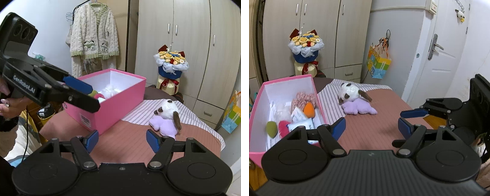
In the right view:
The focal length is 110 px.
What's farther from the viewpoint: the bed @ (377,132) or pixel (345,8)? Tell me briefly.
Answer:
Pixel (345,8), by depth.
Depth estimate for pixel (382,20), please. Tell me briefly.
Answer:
Estimated at 90 cm.
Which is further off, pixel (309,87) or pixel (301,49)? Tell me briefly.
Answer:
pixel (301,49)
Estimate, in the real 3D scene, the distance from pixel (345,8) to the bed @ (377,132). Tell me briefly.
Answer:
Somewhere around 104 cm.
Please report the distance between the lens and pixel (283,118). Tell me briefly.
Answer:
Around 26 cm.
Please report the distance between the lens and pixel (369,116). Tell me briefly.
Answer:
Roughly 40 cm.
